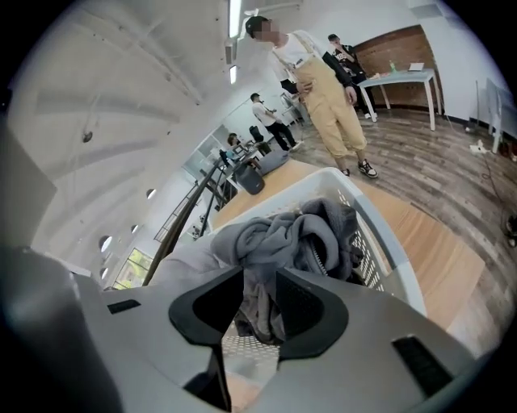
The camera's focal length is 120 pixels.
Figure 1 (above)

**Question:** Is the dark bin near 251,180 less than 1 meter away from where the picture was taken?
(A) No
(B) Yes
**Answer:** (B)

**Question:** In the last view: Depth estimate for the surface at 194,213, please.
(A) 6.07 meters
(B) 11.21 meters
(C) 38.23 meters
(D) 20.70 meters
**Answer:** (A)

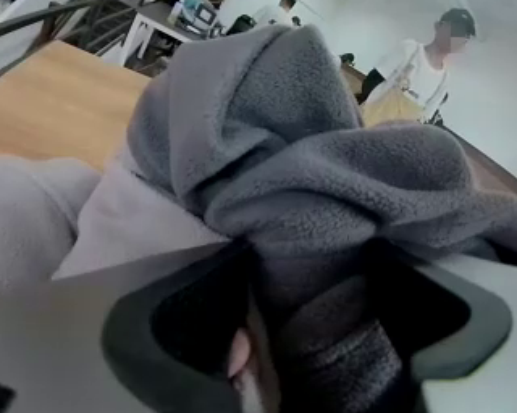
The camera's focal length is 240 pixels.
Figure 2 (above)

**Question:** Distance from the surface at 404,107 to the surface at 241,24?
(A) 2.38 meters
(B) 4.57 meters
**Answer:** (B)

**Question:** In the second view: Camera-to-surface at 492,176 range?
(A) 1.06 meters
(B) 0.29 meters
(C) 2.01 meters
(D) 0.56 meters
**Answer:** (C)

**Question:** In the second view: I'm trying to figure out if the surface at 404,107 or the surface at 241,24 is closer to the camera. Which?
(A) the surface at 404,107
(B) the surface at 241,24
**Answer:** (A)

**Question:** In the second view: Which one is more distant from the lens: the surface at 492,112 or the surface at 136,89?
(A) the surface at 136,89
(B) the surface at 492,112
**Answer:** (B)

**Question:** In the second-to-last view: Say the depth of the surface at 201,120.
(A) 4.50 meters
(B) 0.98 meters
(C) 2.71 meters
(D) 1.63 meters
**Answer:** (A)

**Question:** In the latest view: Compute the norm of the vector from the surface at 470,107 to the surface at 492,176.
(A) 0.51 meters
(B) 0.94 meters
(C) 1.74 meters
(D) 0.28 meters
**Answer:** (B)

